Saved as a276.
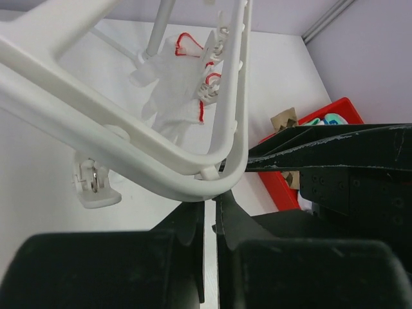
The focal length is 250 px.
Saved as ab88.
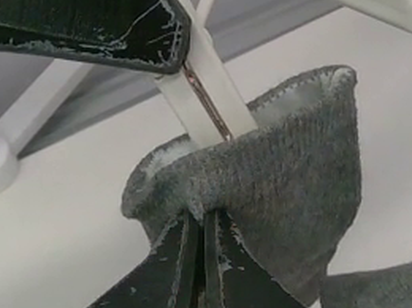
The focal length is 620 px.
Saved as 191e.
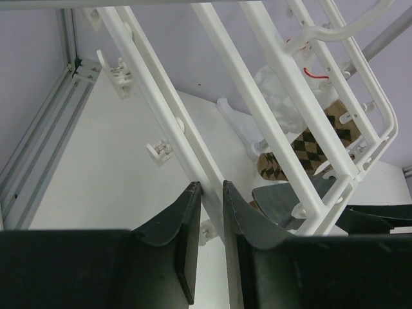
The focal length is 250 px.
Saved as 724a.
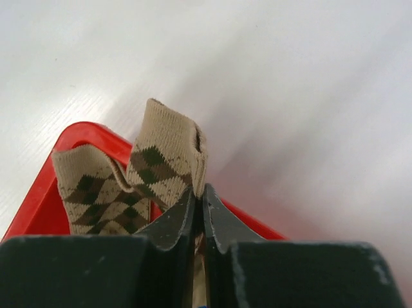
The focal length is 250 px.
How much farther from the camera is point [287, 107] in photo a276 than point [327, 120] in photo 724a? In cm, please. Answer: 53.7 cm.
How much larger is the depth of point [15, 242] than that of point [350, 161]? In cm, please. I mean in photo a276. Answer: Approx. 25.5 cm.
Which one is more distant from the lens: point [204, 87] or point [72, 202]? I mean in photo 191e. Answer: Point [204, 87].
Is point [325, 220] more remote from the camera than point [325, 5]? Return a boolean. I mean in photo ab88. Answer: False
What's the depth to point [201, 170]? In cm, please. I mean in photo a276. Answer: Approx. 12.0 cm.
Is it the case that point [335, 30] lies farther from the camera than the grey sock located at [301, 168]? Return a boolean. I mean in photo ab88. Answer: True
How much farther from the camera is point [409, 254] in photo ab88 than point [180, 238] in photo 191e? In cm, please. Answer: 43.4 cm.
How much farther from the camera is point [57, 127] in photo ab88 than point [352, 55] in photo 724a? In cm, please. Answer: 38.9 cm.
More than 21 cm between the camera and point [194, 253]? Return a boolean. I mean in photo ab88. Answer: False
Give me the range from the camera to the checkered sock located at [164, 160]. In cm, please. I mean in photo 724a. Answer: Approx. 15.5 cm.
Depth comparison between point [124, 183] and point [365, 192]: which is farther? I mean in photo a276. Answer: Point [124, 183].
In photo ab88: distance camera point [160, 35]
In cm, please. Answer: Approx. 12.2 cm.
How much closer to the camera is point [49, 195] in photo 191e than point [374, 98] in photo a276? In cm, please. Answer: 30.9 cm.
